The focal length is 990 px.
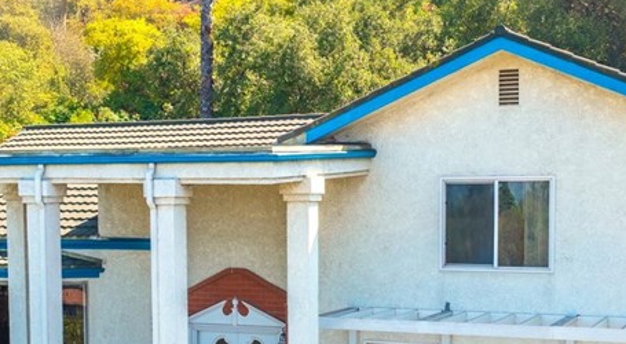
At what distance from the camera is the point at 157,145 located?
56.8 ft

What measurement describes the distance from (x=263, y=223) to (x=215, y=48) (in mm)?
24094

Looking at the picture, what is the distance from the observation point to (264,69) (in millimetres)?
36348

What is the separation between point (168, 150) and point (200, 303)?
14.5ft

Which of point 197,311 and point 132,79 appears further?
point 132,79

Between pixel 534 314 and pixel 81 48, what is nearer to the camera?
pixel 534 314

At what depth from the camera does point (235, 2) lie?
5166 cm

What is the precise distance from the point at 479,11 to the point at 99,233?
1053 inches

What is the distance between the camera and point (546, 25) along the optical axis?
37.4 metres

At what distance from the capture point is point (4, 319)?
18.0 metres

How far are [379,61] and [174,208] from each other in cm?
2514

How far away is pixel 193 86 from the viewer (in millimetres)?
40835

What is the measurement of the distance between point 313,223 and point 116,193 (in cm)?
520

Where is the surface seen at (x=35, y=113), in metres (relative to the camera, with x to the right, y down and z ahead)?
(-13.49, -2.81, 48.49)

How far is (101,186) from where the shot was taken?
17.8 m

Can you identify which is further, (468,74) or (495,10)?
(495,10)

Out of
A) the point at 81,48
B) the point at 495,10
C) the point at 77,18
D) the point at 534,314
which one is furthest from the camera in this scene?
the point at 77,18

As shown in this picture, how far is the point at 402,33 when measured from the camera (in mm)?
39650

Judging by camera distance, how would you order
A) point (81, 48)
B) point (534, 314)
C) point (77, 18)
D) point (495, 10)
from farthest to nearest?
point (77, 18)
point (81, 48)
point (495, 10)
point (534, 314)

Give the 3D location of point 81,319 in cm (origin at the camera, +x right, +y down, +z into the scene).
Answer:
(-415, 265, 1764)

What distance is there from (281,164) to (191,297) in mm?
4678

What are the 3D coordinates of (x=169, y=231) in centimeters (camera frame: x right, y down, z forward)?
(-191, 80, 1320)

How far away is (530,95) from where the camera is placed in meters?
14.5
